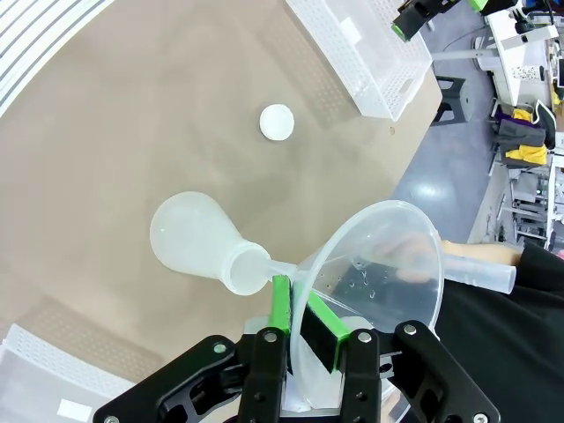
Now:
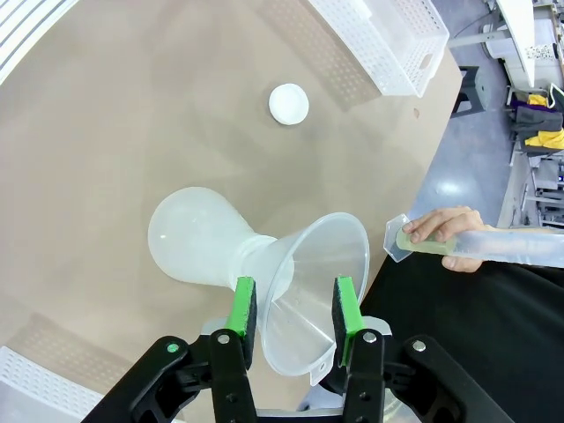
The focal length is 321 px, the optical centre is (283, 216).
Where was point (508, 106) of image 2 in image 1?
[493, 117]
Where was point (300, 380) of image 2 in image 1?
hidden
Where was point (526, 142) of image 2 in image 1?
[507, 154]
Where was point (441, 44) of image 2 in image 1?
[423, 70]
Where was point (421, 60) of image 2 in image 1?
[402, 84]
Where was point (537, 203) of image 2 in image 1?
[513, 213]
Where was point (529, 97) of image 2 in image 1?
[514, 111]
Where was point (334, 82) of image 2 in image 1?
[319, 102]
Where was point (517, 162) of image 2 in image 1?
[496, 173]
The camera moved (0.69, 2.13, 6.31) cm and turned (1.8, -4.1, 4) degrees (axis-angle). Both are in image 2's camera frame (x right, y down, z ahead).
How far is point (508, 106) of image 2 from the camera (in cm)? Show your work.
Match in image 1: (493, 117)
Lens distortion: too large to triangulate
Depth by eye ≈ 292.9 cm
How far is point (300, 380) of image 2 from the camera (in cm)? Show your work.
Match in image 1: hidden, so can't triangulate
Depth by eye ≈ 46.7 cm
